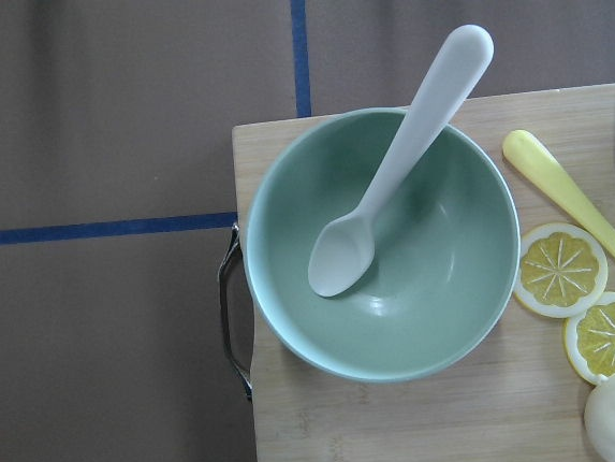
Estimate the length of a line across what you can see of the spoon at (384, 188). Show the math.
Physical size ≈ 16.0 cm
Edges: (317, 292), (486, 31)
Size in the image = sqrt((486 - 317)^2 + (292 - 31)^2) = 311 px
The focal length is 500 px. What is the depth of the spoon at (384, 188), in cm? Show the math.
Distance from the camera = focal length * physical size / size in the image = 500 * 16.0 / 311 = 25.7 cm
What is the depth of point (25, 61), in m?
0.353
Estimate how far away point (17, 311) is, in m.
0.346
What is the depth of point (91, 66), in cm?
34.9
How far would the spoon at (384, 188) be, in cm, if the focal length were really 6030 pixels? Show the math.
Distance from the camera = focal length * physical size / size in the image = 6030 * 16.0 / 311 = 310.2 cm
